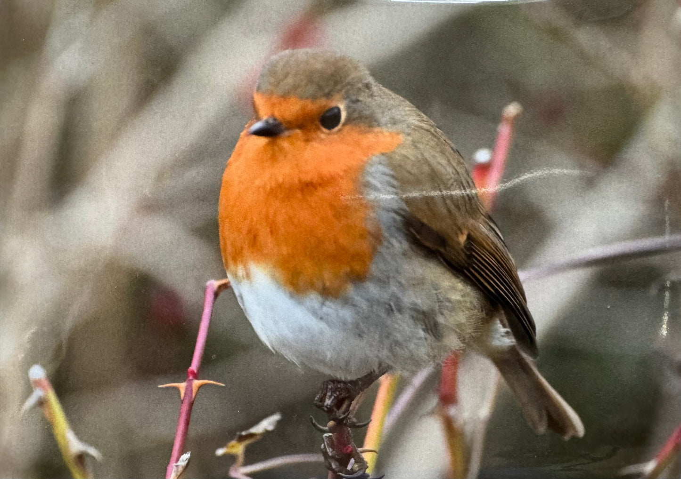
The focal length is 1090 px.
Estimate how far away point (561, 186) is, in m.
0.301
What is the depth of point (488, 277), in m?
0.309
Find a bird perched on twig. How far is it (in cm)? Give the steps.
Location: (368, 239)
Endpoints: (254, 95), (567, 438)
Size in the image = sqrt((567 - 254)**2 + (438 - 95)**2) = 464 px
Real size ~ 12.3 cm
Depth = focal length * real size / size in the image = 1090 * 12.3 / 464 = 28.9 cm
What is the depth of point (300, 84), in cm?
26.5
